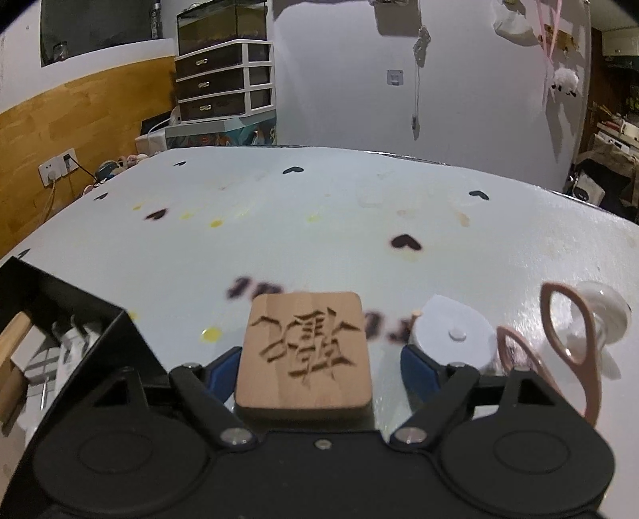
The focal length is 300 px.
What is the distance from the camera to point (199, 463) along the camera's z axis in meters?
0.04

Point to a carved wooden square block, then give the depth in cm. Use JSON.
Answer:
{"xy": [306, 351], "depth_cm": 14.4}

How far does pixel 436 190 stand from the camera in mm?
341

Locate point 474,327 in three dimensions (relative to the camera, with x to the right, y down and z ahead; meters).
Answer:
(0.084, 0.029, 0.153)

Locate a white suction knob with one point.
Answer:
(603, 315)

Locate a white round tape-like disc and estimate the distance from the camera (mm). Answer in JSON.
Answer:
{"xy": [453, 335], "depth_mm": 149}

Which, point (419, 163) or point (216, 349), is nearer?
point (216, 349)

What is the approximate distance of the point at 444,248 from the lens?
242 mm

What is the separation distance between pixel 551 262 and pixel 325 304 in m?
0.22

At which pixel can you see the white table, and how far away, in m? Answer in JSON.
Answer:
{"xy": [320, 208], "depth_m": 0.305}

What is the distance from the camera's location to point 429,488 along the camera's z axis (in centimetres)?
4.0

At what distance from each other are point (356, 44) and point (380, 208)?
2.798ft

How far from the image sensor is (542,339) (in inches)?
6.26

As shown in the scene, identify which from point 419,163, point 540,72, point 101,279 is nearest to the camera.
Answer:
point 101,279

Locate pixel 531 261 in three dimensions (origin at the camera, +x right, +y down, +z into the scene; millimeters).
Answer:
(188, -14, 226)

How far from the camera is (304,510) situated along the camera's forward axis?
37 mm

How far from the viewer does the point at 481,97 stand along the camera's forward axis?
72.4cm

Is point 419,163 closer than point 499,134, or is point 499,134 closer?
point 419,163

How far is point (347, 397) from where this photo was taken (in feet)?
0.40

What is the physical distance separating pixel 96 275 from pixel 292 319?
0.22 m

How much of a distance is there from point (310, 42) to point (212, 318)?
3.500 feet
